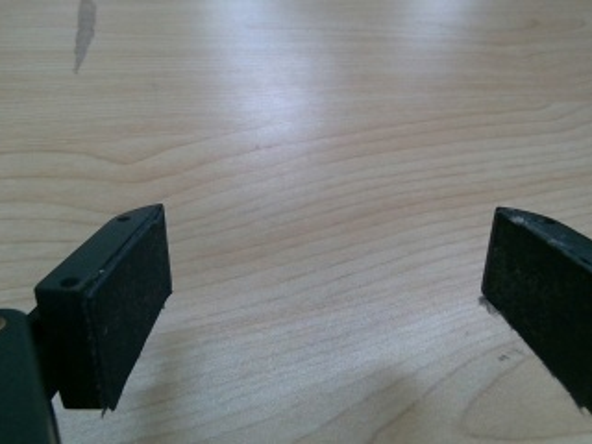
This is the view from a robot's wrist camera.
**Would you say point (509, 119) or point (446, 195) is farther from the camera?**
Point (509, 119).

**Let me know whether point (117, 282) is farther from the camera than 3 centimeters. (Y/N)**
Y.

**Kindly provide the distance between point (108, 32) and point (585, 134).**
25.1 centimeters.

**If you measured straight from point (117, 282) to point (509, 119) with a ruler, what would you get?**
20.3 centimeters.

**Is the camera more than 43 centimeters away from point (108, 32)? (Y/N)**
N.

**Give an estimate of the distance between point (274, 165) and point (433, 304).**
7.7 centimeters.

